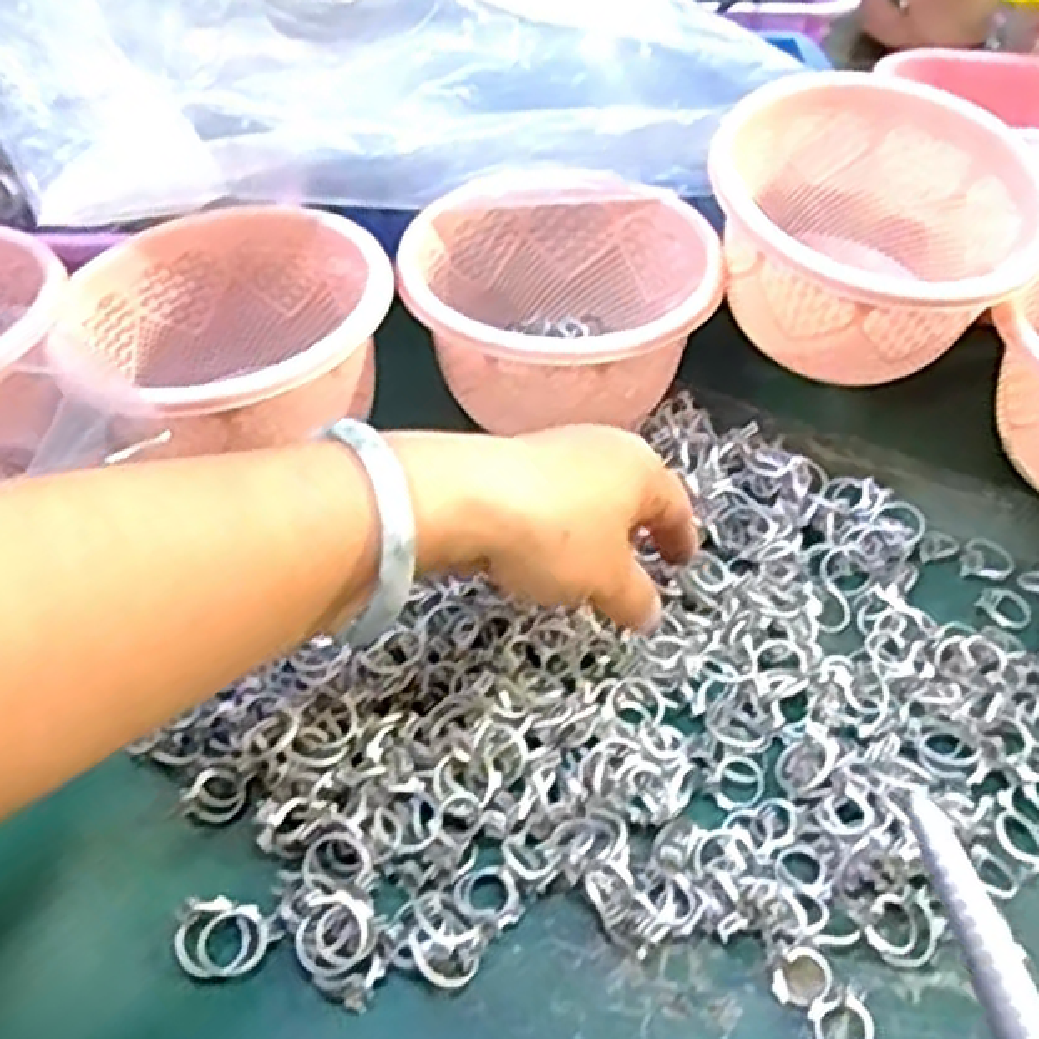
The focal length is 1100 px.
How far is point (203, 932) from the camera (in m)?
0.356
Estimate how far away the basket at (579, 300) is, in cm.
53.1
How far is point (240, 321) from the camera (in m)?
0.465
